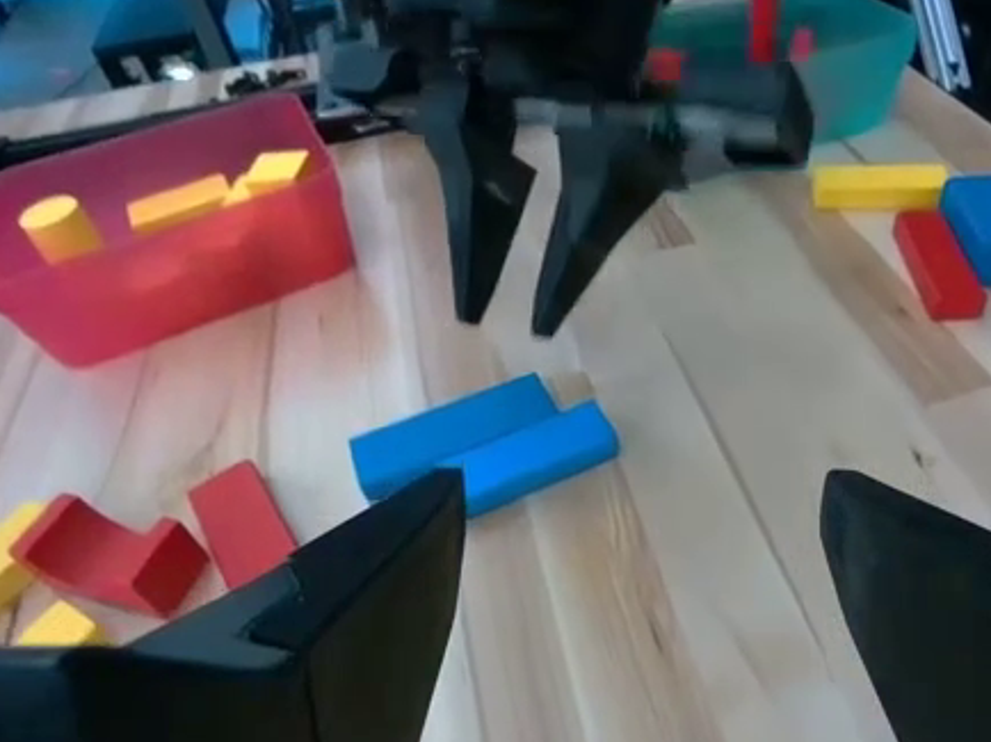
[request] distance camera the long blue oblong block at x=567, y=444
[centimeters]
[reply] 31.6 centimeters
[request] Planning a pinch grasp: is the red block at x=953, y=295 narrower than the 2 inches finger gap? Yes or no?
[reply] yes
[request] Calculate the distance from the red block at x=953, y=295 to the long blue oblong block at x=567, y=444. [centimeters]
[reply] 20.4 centimeters
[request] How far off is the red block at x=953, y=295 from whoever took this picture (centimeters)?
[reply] 35.9 centimeters
